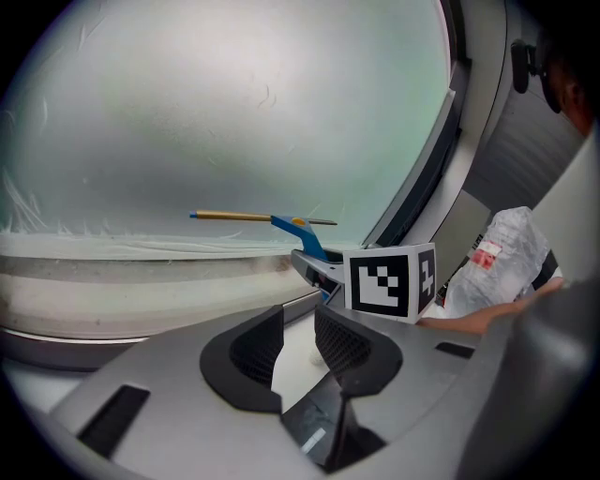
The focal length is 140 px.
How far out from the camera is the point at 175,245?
0.177 metres

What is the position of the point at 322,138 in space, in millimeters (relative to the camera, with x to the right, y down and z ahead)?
(43, -179, 219)

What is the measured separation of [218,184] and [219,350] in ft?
0.628

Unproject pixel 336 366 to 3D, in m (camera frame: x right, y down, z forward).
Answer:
(0.025, 0.082, 0.071)

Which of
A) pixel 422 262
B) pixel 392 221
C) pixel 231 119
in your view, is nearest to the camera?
pixel 422 262

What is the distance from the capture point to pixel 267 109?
0.144 metres

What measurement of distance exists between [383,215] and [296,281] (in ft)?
2.152

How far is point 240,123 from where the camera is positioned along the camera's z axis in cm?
13.9

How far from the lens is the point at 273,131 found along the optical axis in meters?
0.169

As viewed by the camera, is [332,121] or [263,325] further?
[332,121]

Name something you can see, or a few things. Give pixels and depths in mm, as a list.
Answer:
- squeegee [281,221]: 240 mm

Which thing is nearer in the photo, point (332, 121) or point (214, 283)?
point (332, 121)

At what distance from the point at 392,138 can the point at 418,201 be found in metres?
0.501

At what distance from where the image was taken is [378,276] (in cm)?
10.8

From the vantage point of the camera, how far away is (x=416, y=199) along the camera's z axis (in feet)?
2.097

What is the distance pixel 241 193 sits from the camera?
0.662 feet

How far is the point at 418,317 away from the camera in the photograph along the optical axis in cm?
8.9

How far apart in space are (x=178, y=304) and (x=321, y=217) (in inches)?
24.00
